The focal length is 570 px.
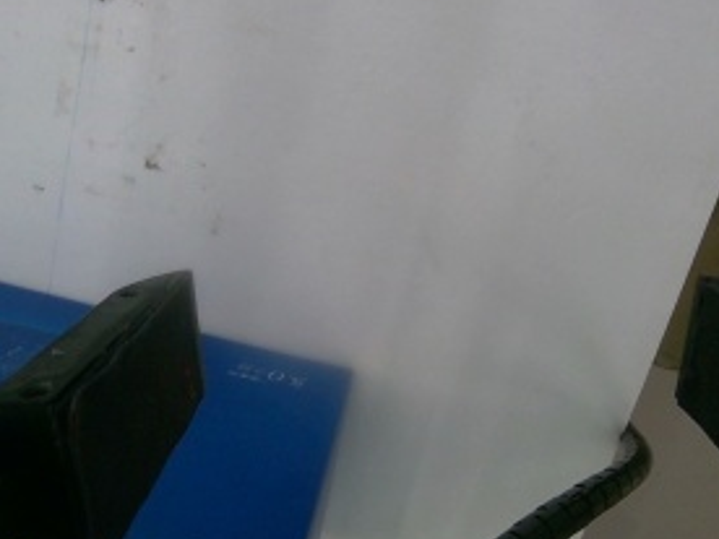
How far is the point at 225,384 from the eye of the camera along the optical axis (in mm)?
243

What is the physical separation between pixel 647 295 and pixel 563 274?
41mm

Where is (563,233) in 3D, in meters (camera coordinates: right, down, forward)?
(0.095, -0.017, 0.259)

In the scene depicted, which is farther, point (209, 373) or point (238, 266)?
point (238, 266)

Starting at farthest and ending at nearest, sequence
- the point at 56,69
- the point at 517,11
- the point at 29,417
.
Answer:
the point at 56,69 > the point at 517,11 > the point at 29,417

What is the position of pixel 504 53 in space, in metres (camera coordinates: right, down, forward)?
(0.064, -0.096, 0.245)

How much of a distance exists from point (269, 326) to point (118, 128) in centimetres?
11.7

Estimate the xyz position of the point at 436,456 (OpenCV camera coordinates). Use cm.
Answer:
(3.9, 9.6, 28.8)

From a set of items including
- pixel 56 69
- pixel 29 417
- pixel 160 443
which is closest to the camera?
pixel 29 417

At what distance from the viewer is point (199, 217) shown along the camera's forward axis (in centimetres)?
27.3

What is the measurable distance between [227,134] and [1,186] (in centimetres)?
11.6

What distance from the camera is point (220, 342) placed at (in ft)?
0.922

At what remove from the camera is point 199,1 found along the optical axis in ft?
0.828

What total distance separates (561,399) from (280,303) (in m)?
0.146

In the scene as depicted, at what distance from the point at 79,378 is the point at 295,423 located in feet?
0.539

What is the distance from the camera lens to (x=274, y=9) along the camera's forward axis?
250mm

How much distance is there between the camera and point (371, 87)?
0.254 meters

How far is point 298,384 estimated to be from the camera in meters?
0.256

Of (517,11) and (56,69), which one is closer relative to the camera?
(517,11)

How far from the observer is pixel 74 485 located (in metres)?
0.066

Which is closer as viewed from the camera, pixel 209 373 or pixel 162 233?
pixel 209 373

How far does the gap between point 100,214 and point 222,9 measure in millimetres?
113

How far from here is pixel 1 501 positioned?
65 mm
